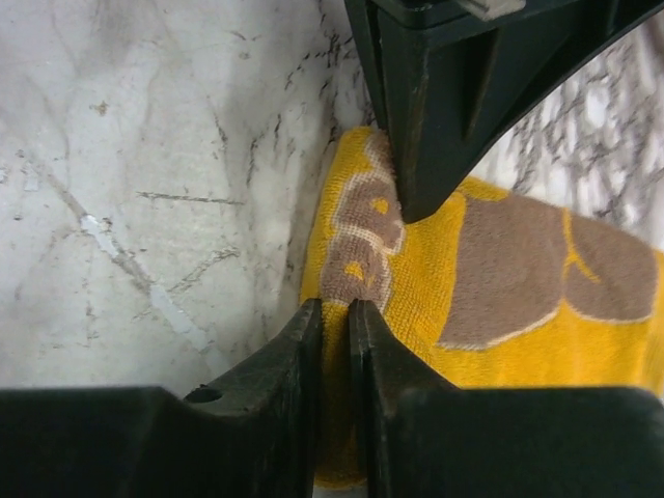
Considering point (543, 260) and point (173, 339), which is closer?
point (173, 339)

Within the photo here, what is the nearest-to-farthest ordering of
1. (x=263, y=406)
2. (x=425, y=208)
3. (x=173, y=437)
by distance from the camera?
(x=173, y=437) → (x=263, y=406) → (x=425, y=208)

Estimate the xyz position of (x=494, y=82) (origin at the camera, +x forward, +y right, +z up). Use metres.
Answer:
(0.123, 0.046, 0.047)

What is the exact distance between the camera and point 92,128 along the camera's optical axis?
0.137 m

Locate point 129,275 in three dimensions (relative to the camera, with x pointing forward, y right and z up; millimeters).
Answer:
(139, -61, -8)

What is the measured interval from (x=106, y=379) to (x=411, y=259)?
107 mm

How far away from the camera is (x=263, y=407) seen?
66 mm

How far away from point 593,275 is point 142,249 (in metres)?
0.203

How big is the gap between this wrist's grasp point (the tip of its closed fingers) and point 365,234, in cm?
2.6

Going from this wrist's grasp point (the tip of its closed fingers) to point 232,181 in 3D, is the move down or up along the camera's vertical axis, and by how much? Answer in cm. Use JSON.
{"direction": "up", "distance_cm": 4.2}

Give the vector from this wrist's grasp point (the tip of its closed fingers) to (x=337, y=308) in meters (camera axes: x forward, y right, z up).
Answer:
(-0.009, 0.000, 0.001)

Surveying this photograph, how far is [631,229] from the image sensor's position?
27.2 centimetres

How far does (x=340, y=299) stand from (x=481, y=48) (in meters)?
0.081

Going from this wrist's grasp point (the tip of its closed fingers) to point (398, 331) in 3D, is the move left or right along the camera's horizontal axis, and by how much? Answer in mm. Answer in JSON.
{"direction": "right", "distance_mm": 22}

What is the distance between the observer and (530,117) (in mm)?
231

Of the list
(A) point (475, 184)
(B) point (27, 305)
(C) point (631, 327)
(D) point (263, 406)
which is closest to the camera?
(D) point (263, 406)

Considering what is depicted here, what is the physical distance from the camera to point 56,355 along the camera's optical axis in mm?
129

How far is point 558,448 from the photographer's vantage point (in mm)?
30

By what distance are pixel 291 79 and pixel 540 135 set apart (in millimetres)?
143

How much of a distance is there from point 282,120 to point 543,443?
0.151m

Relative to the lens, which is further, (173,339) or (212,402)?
(173,339)

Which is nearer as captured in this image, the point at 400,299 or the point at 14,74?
the point at 14,74

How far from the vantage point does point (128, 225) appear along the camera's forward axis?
14.0 cm

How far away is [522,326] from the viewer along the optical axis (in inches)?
7.73

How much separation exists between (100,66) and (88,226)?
48 millimetres

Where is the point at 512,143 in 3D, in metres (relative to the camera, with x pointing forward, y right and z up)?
(0.223, 0.091, 0.053)

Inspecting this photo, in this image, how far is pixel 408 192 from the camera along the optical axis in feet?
0.493
